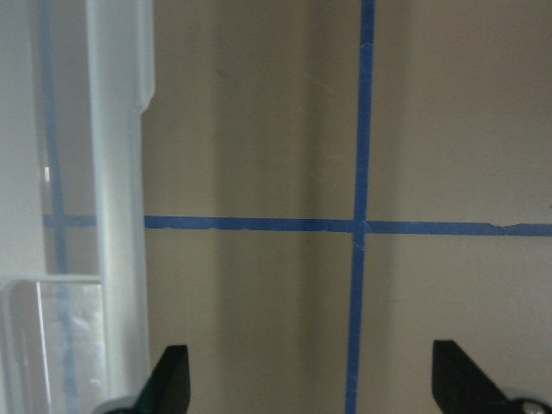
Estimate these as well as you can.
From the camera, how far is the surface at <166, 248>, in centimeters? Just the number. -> 32.0
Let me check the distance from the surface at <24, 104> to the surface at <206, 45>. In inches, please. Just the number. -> 5.7
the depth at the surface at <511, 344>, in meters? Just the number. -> 0.333
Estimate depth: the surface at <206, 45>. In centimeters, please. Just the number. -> 29.6
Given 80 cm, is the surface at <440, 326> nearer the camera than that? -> yes
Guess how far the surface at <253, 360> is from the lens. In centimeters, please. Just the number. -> 33.5
